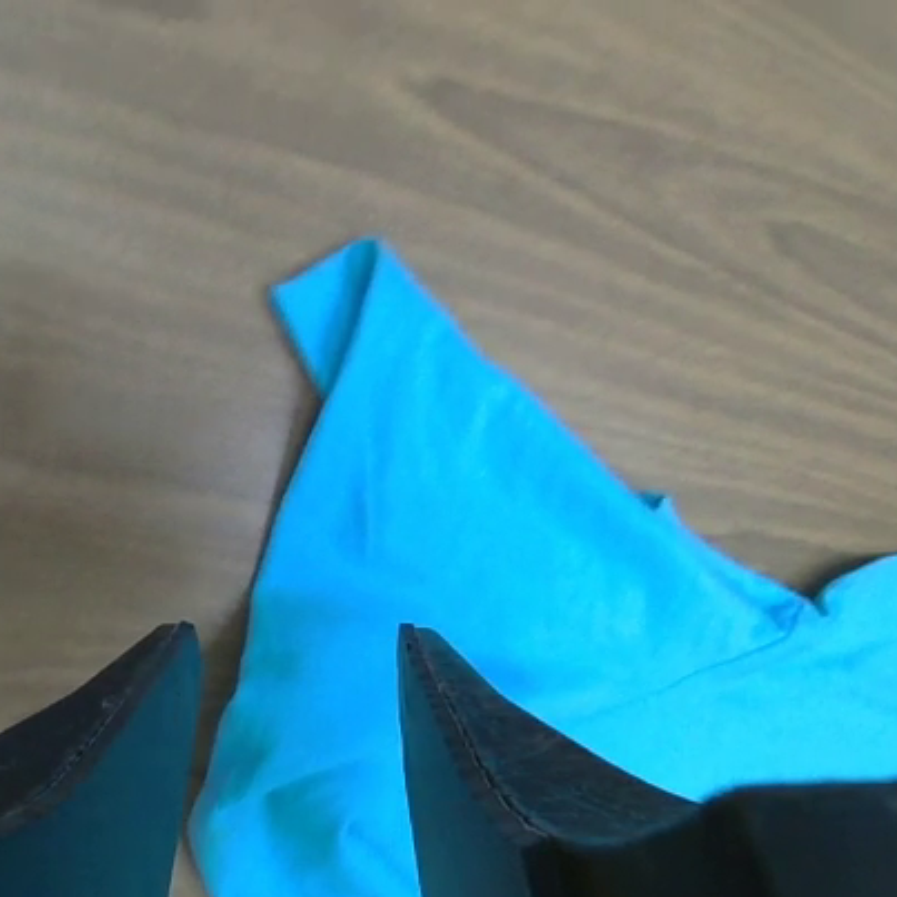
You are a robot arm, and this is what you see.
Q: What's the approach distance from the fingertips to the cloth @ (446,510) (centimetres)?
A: Measured along the approach axis, the fingertips are short of the cloth @ (446,510) by 6.5 centimetres.
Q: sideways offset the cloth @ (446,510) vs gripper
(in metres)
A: The horizontal offset in the image from the tool tip to the cloth @ (446,510) is 0.035 metres right.
